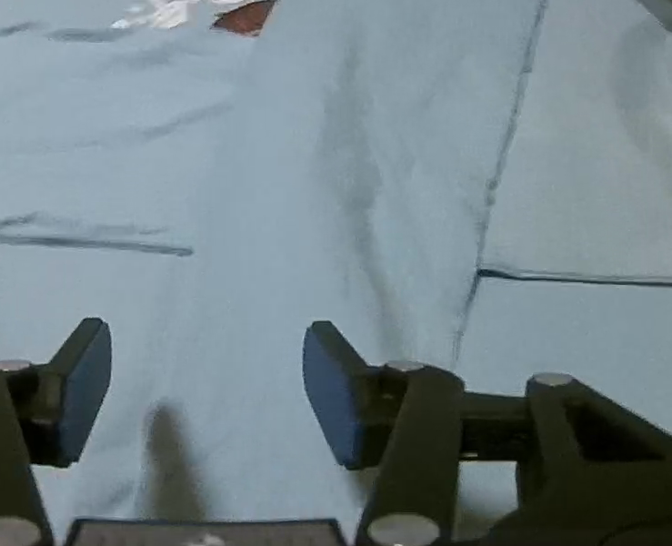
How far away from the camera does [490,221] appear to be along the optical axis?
230 mm

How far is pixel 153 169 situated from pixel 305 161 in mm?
56

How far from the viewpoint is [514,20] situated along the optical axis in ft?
0.956

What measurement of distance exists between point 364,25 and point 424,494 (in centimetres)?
25.0

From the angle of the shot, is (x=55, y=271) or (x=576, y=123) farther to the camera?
(x=576, y=123)

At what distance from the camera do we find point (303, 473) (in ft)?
0.602

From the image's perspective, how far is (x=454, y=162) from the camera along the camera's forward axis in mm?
244

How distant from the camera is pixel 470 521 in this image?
17.4 cm

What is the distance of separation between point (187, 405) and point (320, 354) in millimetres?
75

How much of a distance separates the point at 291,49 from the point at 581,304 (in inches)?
6.15

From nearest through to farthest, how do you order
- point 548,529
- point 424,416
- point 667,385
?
point 548,529 → point 424,416 → point 667,385

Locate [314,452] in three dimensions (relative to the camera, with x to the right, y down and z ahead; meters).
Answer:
(-0.005, 0.050, 0.186)

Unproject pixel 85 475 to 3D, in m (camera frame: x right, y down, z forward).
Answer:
(-0.069, 0.060, 0.180)

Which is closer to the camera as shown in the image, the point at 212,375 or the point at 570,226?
the point at 212,375

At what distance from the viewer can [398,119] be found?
25.5cm

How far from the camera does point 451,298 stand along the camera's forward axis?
21.4 centimetres

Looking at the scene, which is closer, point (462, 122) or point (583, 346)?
point (583, 346)

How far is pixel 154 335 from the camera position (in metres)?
0.206

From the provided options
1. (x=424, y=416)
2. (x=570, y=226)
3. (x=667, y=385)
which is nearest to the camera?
(x=424, y=416)

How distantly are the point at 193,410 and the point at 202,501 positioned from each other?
1.10 inches

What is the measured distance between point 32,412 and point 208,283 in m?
0.118

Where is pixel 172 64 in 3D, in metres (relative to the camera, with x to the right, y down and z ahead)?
(-0.068, -0.088, 0.272)

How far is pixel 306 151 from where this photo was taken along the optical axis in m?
0.244
